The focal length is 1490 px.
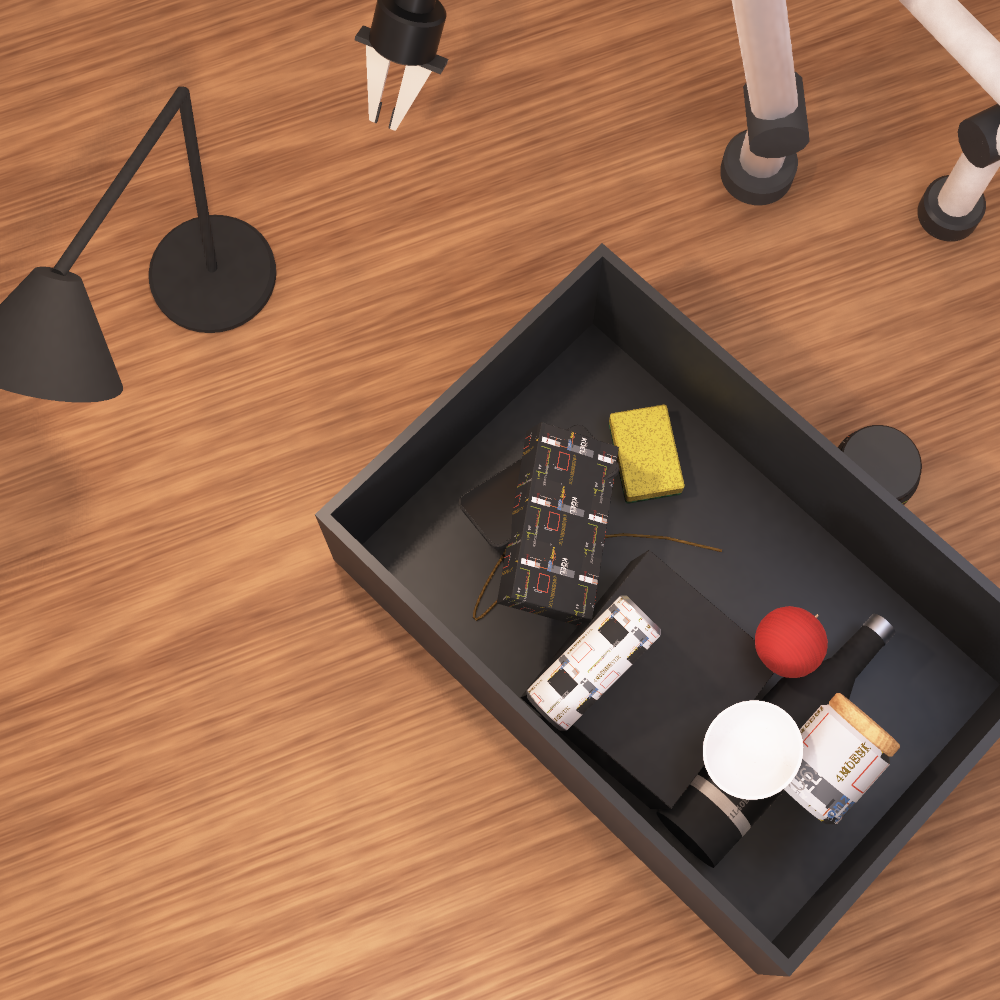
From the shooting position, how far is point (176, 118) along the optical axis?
1.737 metres

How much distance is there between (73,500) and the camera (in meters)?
1.601

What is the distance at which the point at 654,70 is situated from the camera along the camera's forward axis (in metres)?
1.756

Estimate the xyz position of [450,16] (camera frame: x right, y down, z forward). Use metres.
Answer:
(-0.059, -0.577, 1.777)

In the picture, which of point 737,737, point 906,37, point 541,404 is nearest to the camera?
point 737,737

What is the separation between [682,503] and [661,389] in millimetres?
132

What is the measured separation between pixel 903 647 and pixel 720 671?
0.224m

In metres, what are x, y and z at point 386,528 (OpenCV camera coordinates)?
(-0.121, 0.030, 1.589)

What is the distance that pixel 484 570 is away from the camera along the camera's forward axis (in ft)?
5.168

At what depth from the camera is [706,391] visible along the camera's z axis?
61.20 inches

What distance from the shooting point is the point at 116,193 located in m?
1.337

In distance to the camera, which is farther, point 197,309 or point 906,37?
point 906,37

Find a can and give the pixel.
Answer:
(593, 663)

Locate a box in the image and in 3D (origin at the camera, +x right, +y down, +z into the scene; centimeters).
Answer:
(558, 525), at (5.7, 2.5, 145.5)

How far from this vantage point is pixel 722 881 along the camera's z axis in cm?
148.2

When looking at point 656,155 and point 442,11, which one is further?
point 656,155

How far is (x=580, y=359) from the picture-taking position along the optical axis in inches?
64.78

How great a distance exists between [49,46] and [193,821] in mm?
929

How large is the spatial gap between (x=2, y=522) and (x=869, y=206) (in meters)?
1.027
